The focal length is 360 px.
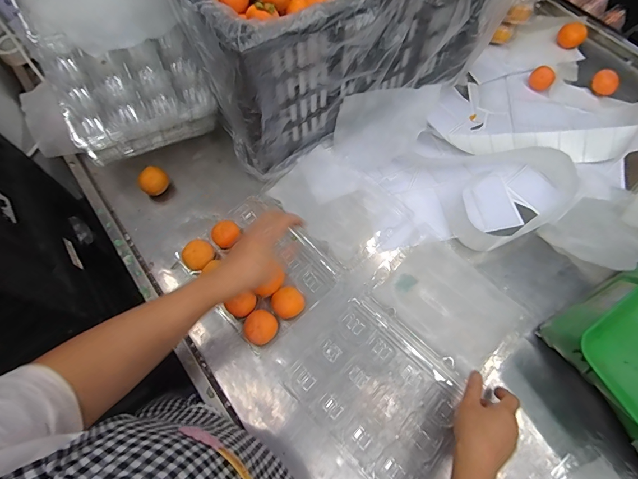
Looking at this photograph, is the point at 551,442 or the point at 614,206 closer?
the point at 551,442

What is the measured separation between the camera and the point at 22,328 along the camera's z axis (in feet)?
1.419

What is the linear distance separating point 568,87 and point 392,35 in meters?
0.478

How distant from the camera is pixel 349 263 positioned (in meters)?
0.599

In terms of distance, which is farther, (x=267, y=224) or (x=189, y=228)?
(x=189, y=228)

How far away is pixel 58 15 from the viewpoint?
584mm

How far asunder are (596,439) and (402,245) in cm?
37.8

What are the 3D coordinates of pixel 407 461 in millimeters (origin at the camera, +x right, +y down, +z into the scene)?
(119, 298, 481)

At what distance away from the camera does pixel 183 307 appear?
41.6 centimetres

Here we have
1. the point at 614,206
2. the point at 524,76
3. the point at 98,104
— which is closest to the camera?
the point at 98,104

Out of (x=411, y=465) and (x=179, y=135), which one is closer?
(x=411, y=465)

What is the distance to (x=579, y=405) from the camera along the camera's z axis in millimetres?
515

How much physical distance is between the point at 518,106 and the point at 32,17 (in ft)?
2.967

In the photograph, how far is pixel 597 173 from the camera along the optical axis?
0.683m

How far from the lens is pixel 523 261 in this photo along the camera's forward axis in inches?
24.33

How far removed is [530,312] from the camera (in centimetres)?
56.8

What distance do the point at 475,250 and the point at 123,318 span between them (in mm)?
562

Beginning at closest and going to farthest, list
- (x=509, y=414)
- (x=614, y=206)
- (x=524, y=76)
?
(x=509, y=414)
(x=614, y=206)
(x=524, y=76)

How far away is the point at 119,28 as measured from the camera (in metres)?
0.579

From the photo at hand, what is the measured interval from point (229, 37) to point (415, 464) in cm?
59.5

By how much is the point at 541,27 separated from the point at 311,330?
881 millimetres

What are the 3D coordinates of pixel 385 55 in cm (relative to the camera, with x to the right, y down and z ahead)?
(10.8, -29.6, 57.5)

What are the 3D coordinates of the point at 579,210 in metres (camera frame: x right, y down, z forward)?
(0.474, -0.053, 0.651)
